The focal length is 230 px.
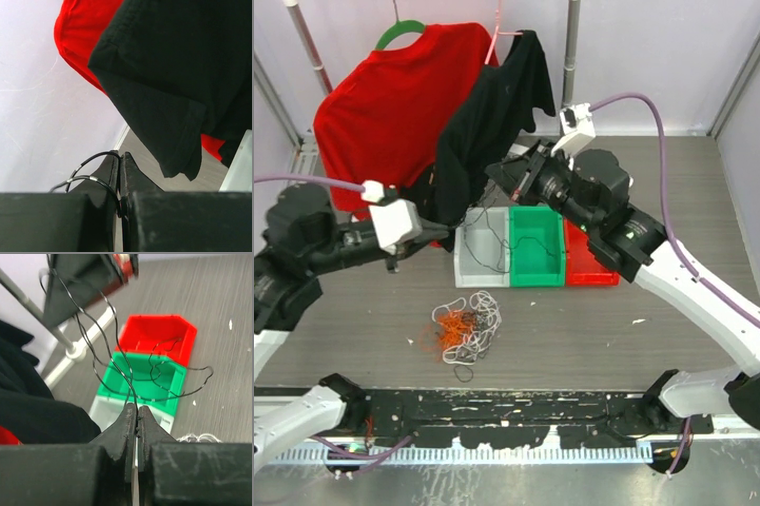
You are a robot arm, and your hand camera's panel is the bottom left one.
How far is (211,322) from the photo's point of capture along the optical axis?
0.602 meters

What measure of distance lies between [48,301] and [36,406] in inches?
4.81

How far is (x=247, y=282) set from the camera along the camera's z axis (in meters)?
0.617

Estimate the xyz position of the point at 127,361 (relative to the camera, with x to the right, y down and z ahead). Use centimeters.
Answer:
(0.5, -4.6, 56.6)

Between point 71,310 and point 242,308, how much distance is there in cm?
53.7

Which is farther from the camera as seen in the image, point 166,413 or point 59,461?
point 166,413

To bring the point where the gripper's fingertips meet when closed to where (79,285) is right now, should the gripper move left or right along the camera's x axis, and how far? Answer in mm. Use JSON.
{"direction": "left", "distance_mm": 45}

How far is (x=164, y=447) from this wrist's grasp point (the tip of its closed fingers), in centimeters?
11.5

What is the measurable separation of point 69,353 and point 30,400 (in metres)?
0.456

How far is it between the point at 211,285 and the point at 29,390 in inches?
23.12

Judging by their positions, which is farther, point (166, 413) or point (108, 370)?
point (108, 370)

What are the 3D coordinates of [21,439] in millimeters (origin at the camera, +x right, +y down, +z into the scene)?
(-125, 71, 280)

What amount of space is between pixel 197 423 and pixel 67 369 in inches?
16.81

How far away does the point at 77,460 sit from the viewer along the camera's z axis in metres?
0.034

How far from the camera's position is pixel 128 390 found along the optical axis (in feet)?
1.948

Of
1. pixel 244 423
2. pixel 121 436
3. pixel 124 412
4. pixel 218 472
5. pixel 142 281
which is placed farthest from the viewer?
pixel 142 281

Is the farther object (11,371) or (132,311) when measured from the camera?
(132,311)

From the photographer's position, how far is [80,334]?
780 mm

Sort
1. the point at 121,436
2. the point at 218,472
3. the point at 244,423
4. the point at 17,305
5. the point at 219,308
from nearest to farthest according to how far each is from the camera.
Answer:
the point at 218,472, the point at 121,436, the point at 244,423, the point at 219,308, the point at 17,305

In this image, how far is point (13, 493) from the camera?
3.1 centimetres

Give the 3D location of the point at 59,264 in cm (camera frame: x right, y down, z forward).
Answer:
(-5.5, -9.7, 19.5)

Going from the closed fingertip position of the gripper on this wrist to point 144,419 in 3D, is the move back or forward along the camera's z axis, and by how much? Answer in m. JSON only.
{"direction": "back", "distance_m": 0.037}

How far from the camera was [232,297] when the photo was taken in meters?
0.611

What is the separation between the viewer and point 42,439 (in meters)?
0.280

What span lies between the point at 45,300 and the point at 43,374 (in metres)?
0.589

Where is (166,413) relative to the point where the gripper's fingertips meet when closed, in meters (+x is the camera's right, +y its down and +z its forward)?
(0.081, 0.054, 0.333)

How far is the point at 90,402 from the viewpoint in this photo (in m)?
0.633
